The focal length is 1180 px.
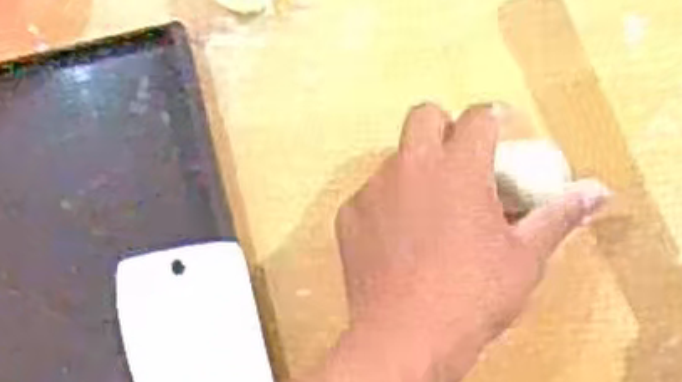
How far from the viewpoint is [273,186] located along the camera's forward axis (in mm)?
654

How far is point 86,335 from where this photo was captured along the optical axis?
0.663 metres

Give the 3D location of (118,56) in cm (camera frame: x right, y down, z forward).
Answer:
(-12.6, -7.6, 65.9)

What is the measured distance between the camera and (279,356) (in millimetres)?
629

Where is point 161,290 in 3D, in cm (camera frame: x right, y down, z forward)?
(-9.9, 5.5, 64.5)

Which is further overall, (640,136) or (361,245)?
(640,136)

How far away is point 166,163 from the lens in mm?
656

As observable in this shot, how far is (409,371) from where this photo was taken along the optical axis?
0.504m

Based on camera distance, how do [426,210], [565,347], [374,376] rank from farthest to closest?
[565,347]
[426,210]
[374,376]

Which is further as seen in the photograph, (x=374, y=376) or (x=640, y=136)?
(x=640, y=136)

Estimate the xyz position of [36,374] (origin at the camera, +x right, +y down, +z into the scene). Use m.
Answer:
(-0.177, 0.106, 0.671)

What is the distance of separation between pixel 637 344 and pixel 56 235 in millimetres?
326

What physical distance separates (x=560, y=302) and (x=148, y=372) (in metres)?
0.229

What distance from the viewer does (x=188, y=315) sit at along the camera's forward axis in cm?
64.0

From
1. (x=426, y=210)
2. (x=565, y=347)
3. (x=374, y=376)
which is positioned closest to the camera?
(x=374, y=376)

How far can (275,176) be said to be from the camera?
2.147 feet

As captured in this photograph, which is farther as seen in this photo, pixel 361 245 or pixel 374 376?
pixel 361 245

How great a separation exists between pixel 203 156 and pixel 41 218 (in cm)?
10.3

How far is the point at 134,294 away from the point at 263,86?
13.7 cm

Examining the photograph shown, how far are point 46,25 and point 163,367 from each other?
0.205 meters

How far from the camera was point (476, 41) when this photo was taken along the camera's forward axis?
65.1cm

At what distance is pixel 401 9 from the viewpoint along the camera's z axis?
2.153 feet

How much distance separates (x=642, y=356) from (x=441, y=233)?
15.2 cm
